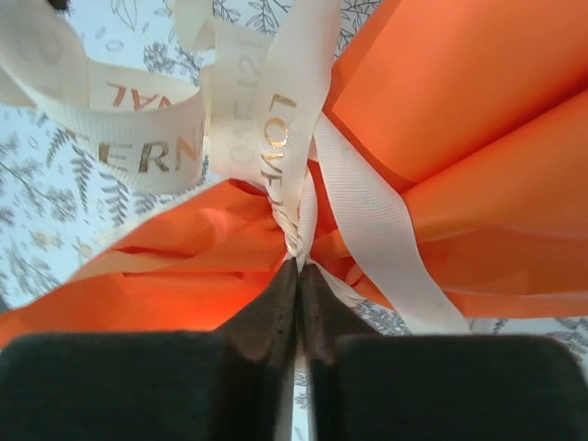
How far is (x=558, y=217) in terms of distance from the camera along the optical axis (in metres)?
0.106

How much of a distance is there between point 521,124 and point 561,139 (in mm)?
13

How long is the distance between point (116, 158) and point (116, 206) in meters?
0.171

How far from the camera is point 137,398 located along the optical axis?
31mm

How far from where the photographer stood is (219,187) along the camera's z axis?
16.4 cm

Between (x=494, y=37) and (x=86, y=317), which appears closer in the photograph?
(x=494, y=37)

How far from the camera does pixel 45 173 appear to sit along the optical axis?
27.3 centimetres

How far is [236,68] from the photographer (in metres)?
0.129

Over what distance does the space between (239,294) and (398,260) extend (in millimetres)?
67

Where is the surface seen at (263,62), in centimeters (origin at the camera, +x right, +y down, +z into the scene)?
(-1.0, -5.1, 13.0)

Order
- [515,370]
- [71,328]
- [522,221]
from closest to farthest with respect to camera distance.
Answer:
1. [515,370]
2. [522,221]
3. [71,328]

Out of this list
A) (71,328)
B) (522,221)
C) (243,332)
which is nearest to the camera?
(243,332)

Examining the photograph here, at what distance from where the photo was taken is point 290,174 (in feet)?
0.444

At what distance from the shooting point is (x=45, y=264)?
282 mm

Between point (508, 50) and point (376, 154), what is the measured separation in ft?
0.149

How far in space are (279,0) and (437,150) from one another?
0.133 metres

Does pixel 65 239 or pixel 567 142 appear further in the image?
pixel 65 239

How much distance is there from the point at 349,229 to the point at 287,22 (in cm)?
7.1

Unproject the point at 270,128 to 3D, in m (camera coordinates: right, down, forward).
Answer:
(-0.008, -0.031, 0.132)

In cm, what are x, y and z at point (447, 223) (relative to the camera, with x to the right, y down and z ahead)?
(4.6, 0.1, 11.8)

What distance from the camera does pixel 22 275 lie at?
0.291 m

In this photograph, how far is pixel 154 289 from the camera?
0.158 metres
